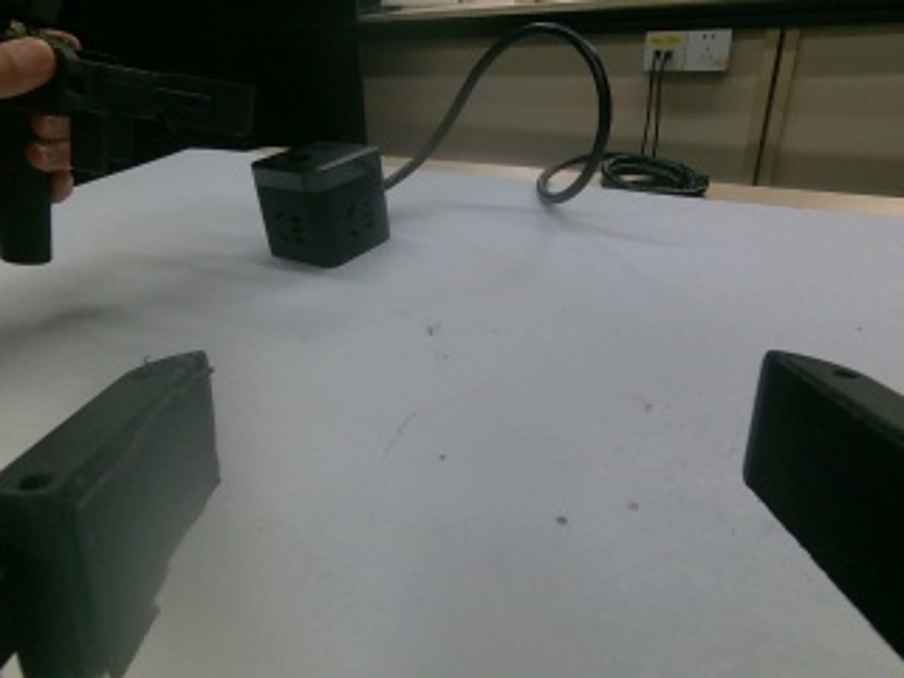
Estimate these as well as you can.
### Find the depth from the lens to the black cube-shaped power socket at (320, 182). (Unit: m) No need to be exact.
0.33

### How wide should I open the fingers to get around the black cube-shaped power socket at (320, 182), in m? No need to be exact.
0.07

